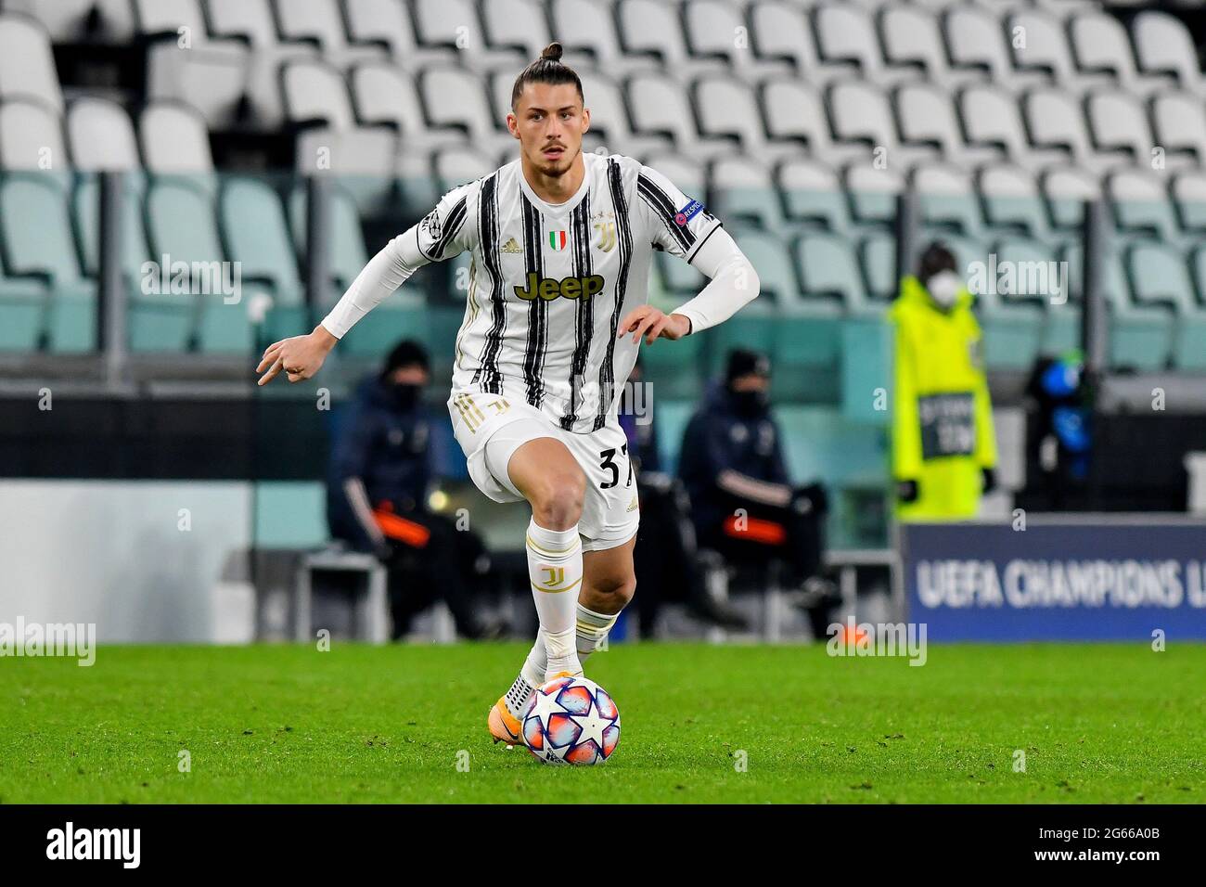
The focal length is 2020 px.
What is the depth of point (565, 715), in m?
5.613
